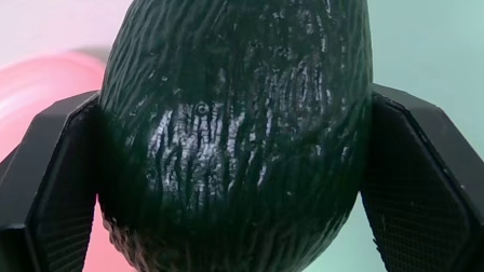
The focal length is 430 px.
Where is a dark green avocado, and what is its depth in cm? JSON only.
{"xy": [234, 97], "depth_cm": 7.1}
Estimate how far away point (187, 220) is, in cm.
6.9
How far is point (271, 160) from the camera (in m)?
0.068
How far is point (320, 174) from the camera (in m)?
0.070
